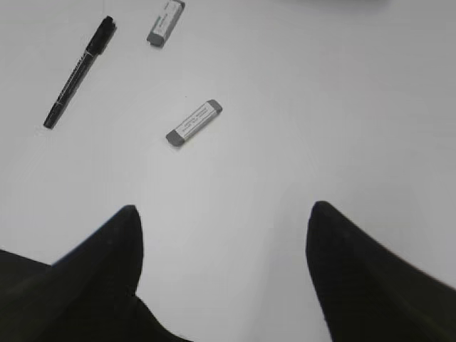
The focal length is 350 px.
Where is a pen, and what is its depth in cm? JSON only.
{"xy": [78, 70], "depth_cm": 37.0}
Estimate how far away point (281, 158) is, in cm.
34.7
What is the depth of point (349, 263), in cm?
8.7
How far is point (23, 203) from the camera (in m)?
0.345
